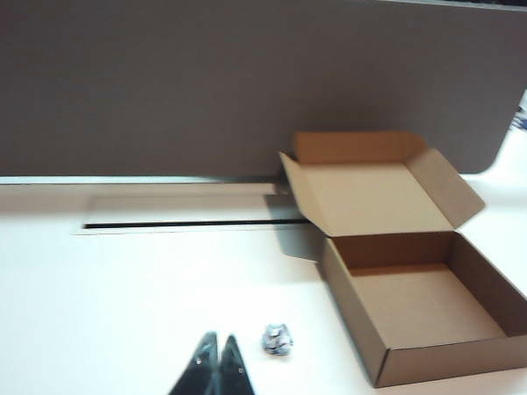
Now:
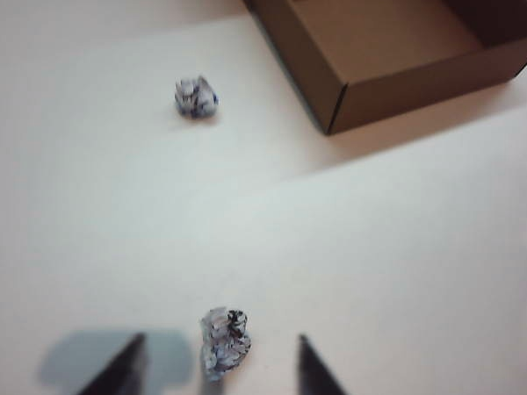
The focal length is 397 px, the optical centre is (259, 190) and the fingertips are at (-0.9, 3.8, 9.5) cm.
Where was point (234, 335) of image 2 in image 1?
out of view
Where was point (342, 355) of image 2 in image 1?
out of view
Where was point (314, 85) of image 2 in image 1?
[365, 344]
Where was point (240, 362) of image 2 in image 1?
out of view
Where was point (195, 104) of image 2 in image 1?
[276, 343]
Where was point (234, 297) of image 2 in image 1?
out of view
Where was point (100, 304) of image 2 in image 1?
out of view
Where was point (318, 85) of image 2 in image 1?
[368, 345]
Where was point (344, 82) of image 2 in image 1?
[387, 346]
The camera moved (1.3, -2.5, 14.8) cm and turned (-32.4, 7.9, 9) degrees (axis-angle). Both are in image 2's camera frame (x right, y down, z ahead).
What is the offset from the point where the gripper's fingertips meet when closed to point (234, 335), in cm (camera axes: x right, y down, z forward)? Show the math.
In image 1: out of view, so can't triangulate
Depth by eye: about 23.8 cm
Right of the camera = (x - centre x) * depth / focal length = (234 - 259) * 23.8 / 397 = -1.5 cm
Down from the camera = (y - centre y) * depth / focal length = (335 - 190) * 23.8 / 397 = 8.7 cm
From the fingertips = (right, down, depth) - fingertips = (-1.5, 8.7, 23.8) - (-0.9, 3.8, 9.5) = (-0.6, 4.9, 14.3) cm
Would closing now pinch that exact spot? no
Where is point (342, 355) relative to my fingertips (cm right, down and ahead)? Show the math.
In image 1: out of view, so can't triangulate
Depth by eye: about 25.8 cm
Right of the camera: about 5.3 cm
Down from the camera: about 10.6 cm
From the fingertips = (right, down, depth) - fingertips = (5.3, 10.6, 25.8) - (-0.9, 3.8, 9.5) = (6.2, 6.8, 16.3) cm
Would closing now pinch that exact spot? no
